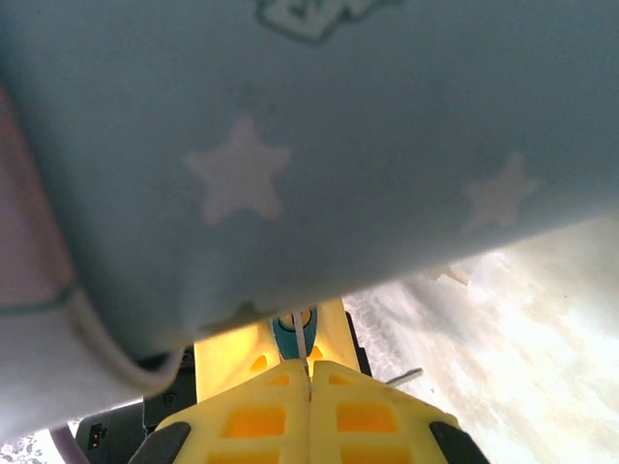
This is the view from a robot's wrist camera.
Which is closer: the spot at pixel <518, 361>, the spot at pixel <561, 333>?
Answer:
Between the spot at pixel <518, 361> and the spot at pixel <561, 333>, the one that comes first in depth is the spot at pixel <561, 333>.
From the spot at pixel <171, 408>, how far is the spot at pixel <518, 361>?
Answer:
The distance separating the spot at pixel <171, 408> and the spot at pixel <518, 361> is roughly 134 millimetres.
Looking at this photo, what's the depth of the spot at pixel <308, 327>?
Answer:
Seen from the camera, the spot at pixel <308, 327> lies at a depth of 103 millimetres.
